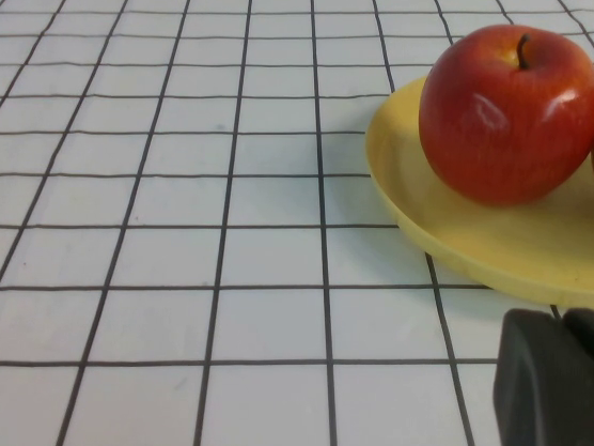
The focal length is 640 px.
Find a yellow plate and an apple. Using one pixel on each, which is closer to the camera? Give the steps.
Yellow plate: pixel (479, 239), depth ≈ 30.0 cm
Apple: pixel (510, 111), depth ≈ 26.6 cm
Compare the depths: 26.6 < 30.0
Closer to the camera: apple
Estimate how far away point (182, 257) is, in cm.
29.7
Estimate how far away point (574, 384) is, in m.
0.085
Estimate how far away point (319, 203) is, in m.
0.324
